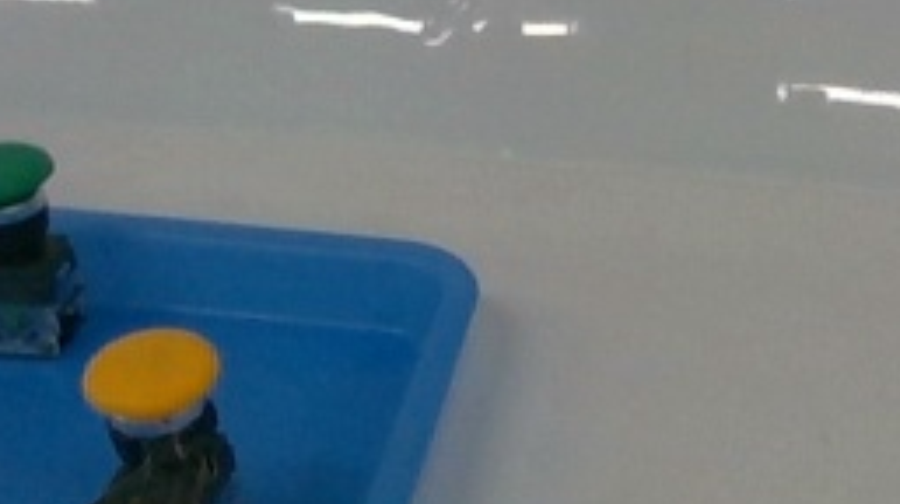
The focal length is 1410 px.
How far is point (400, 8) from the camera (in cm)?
69.9
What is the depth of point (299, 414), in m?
0.509
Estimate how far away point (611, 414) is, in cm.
52.5
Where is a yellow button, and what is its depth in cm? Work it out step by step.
Location: (155, 372)
Edge pixels: (85, 376), (218, 376)
Span in the image = 218 - 85 = 133 px
Actual span ~ 3.8 cm
Distance from the camera = focal length * actual span / span in the image = 1410 * 3.8 / 133 = 40.3 cm
